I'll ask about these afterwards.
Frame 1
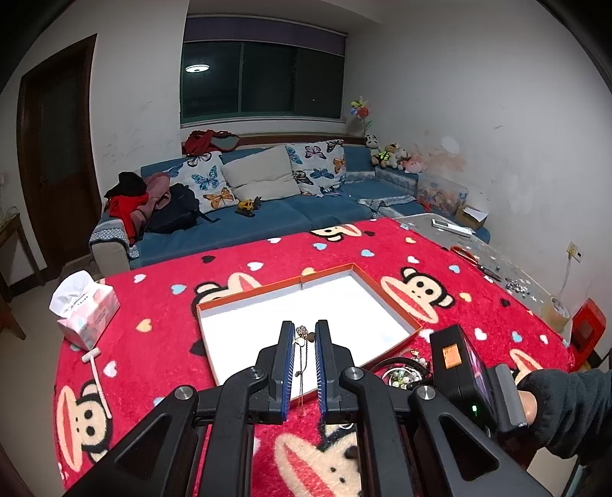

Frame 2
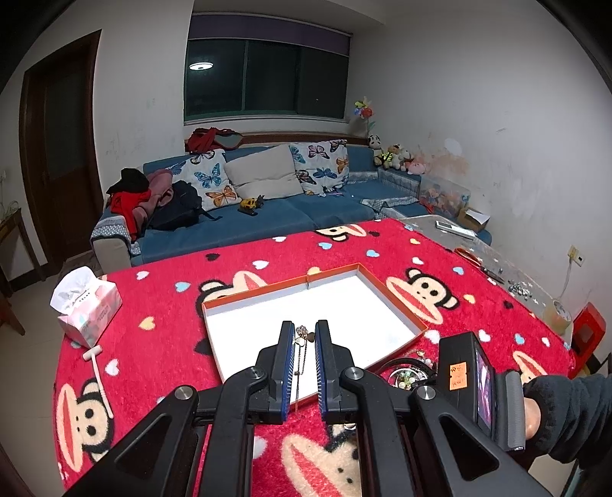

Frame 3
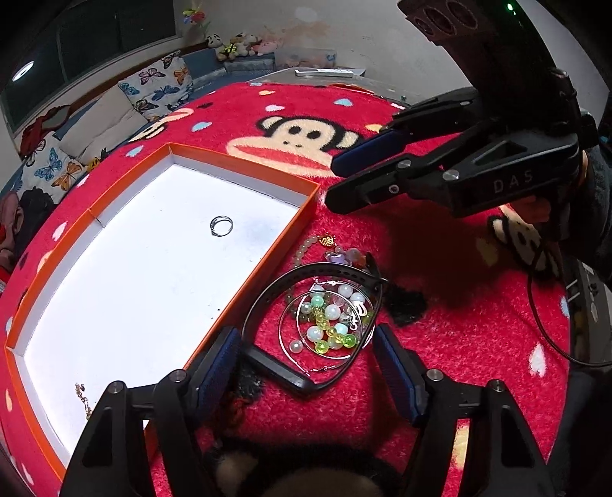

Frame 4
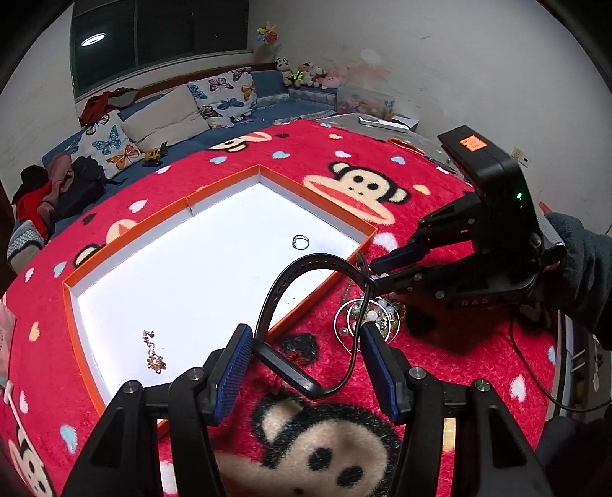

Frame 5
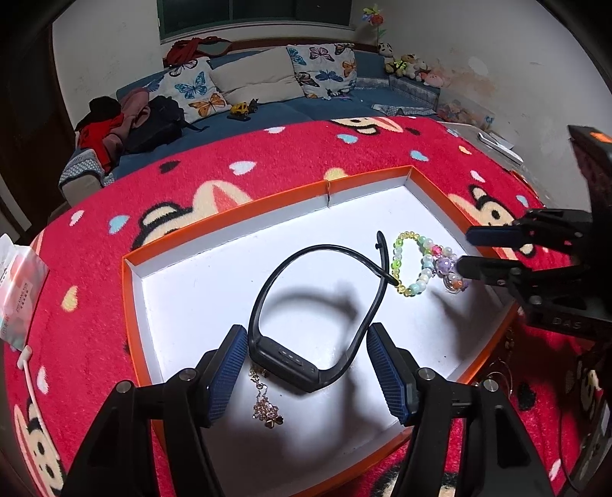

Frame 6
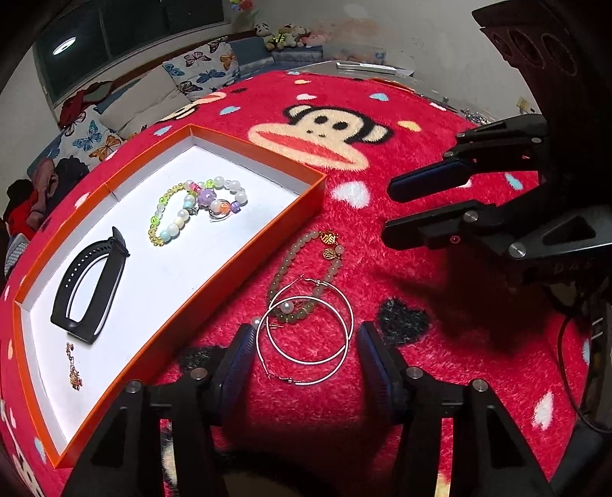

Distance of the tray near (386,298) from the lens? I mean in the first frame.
398 millimeters
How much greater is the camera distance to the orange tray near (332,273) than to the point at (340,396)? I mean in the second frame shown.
369 millimeters
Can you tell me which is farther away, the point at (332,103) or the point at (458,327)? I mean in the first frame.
The point at (332,103)
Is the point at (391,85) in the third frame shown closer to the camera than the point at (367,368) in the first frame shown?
No
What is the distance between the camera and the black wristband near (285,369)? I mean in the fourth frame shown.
109 millimeters
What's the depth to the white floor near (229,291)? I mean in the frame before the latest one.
167 millimeters
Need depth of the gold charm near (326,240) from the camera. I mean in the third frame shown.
178 millimeters
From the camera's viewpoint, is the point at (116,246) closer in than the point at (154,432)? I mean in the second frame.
No
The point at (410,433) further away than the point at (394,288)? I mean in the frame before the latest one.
No
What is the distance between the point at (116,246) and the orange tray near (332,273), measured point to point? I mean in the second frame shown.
1153 millimeters
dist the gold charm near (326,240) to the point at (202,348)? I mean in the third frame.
117 millimeters
